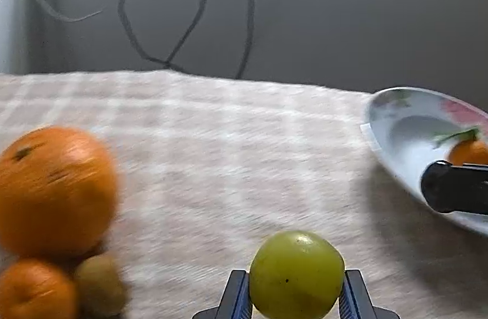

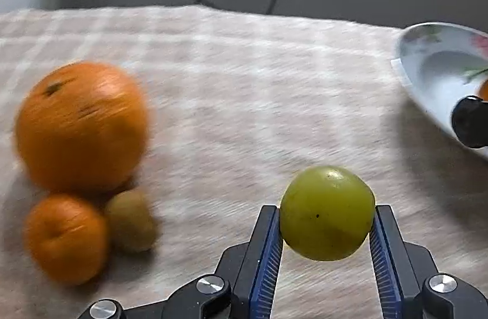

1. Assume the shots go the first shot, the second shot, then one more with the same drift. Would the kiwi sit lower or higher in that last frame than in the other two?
higher
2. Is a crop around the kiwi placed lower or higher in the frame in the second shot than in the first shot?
higher
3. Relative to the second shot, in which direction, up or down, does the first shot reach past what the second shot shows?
up
